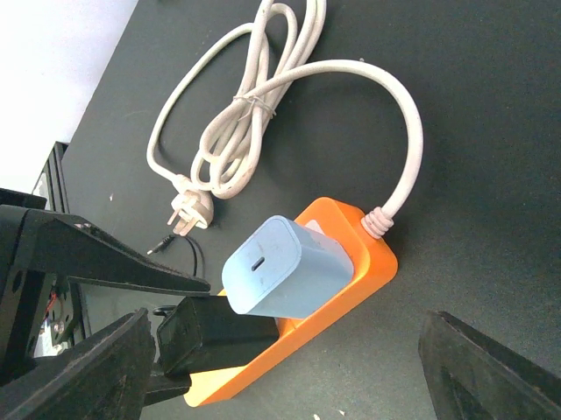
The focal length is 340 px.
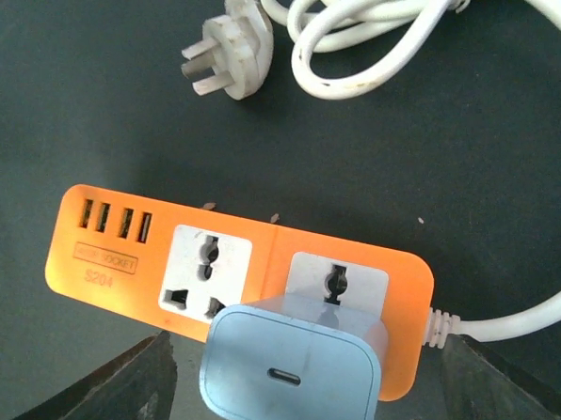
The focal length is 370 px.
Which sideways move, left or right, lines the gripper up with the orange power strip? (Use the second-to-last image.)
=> right
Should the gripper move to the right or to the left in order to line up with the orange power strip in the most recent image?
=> left
